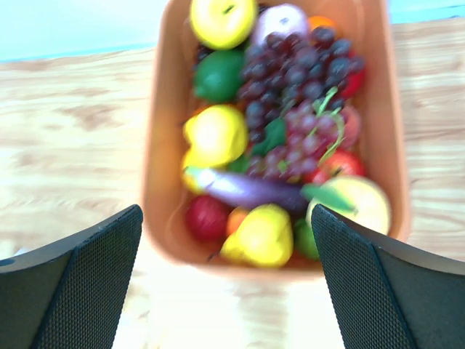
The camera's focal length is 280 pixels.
the small yellow plastic fruit located at (215, 134) breadth: 7.1 cm
sensor-to-small yellow plastic fruit located at (215, 134) distance: 31.9 cm
